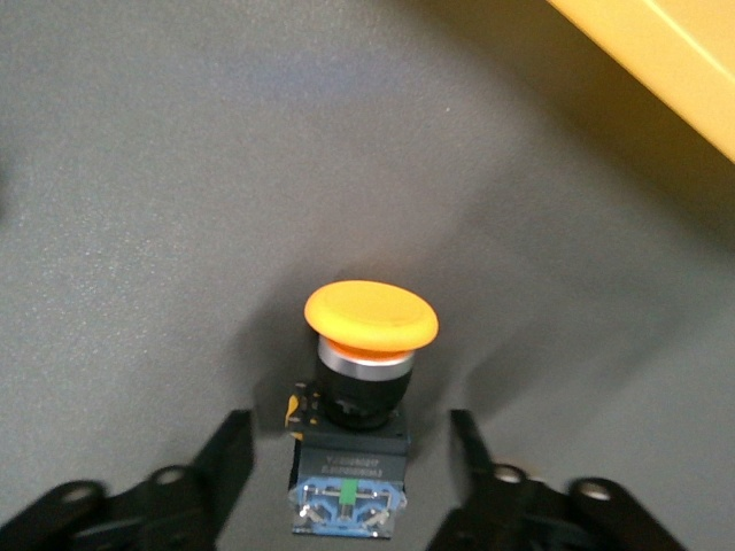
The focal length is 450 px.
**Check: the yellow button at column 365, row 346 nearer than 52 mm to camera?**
no

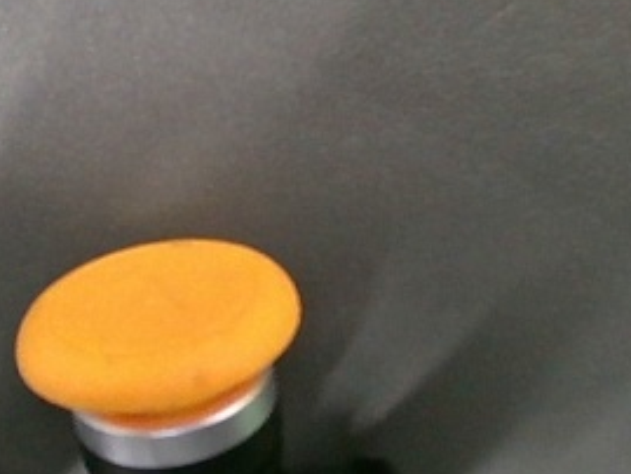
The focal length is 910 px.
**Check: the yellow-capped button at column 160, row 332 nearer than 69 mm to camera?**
no

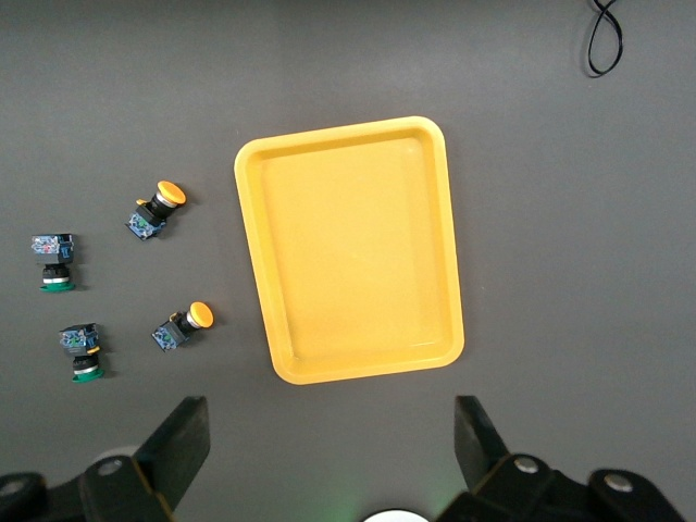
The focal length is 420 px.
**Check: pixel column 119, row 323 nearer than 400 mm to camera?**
no

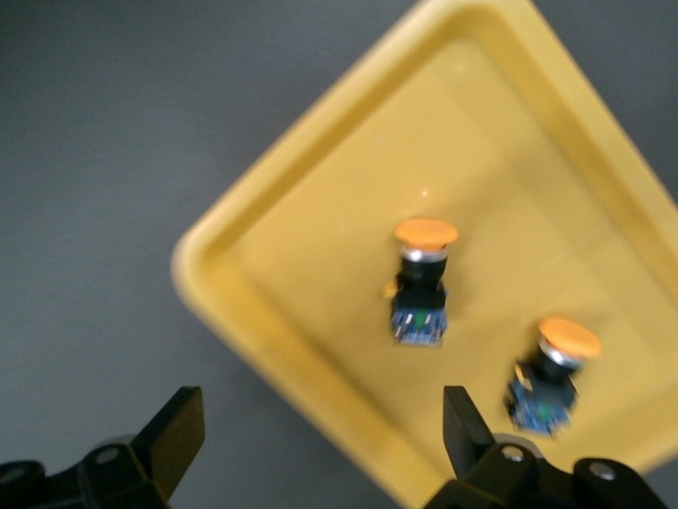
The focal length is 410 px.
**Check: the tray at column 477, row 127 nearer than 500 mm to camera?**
yes

